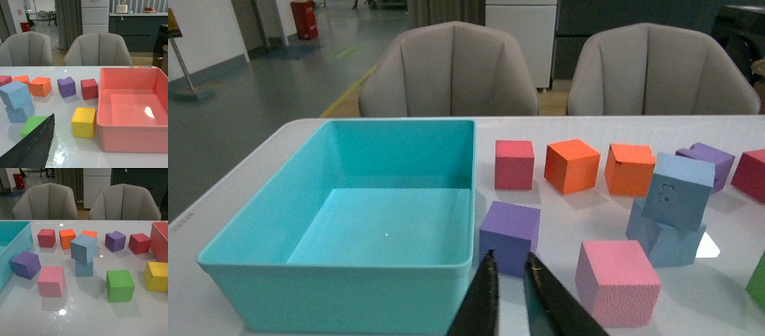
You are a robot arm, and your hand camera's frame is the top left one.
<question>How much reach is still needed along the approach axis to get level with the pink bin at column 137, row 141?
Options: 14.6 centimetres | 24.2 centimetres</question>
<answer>14.6 centimetres</answer>
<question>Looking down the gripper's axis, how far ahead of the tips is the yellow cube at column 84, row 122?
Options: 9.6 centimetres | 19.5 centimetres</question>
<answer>19.5 centimetres</answer>
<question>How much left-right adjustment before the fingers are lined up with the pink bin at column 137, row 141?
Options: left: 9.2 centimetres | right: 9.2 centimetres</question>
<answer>right: 9.2 centimetres</answer>
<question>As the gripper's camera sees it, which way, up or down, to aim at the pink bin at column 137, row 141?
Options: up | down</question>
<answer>down</answer>
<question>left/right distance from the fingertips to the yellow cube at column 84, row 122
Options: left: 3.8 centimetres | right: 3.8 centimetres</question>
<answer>left: 3.8 centimetres</answer>
